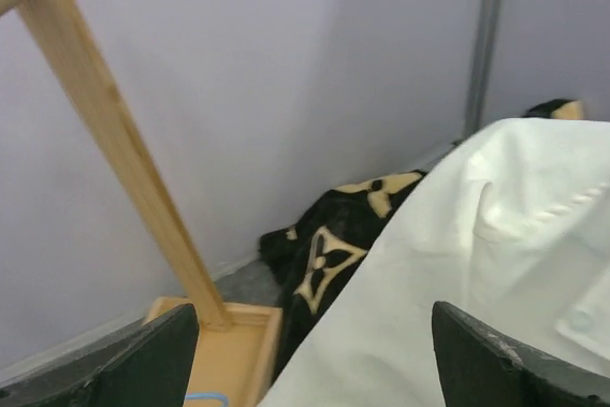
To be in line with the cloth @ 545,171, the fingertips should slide 109 mm to the right.
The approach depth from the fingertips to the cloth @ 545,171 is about 74 mm.
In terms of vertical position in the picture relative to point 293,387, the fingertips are further up.
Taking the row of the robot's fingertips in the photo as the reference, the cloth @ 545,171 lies above it.
